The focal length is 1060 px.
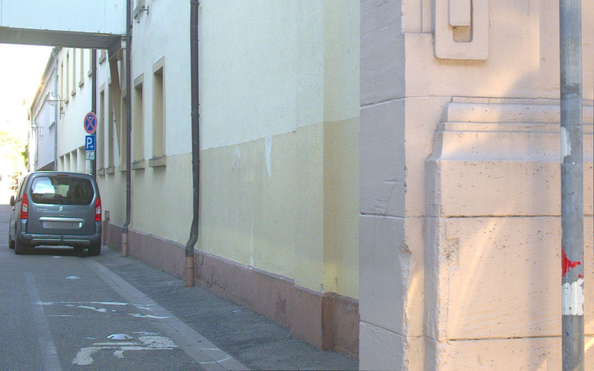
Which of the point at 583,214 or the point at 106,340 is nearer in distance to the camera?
the point at 583,214

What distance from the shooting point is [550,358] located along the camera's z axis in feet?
9.87

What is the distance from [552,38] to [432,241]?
2.32 feet

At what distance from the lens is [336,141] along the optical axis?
8.06 m

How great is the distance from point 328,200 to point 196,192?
22.6ft

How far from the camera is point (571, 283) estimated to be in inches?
108

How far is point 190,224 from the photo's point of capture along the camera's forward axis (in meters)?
15.2

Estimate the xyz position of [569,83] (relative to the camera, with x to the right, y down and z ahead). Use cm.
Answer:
(81, -29, 314)

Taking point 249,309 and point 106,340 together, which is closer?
point 106,340

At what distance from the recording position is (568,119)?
10.2 ft

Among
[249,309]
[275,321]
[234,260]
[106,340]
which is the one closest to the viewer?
[106,340]

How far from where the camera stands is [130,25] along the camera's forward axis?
70.2 feet

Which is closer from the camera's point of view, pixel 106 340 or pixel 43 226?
pixel 106 340

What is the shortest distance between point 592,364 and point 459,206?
2.03 ft

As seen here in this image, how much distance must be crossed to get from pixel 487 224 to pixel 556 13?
0.65 m

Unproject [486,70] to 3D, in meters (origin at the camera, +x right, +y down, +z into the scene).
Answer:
(0.56, -0.32, 3.10)

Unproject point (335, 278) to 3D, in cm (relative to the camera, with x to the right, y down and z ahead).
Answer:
(31, 73, 803)

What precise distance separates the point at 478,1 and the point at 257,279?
25.6 feet

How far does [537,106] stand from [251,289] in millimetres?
8015

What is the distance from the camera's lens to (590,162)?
3.10m

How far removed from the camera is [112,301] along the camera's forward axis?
1262cm

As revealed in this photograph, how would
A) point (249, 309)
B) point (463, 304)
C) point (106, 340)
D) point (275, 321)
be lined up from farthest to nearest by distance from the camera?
point (249, 309), point (275, 321), point (106, 340), point (463, 304)

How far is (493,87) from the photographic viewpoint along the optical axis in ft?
10.2
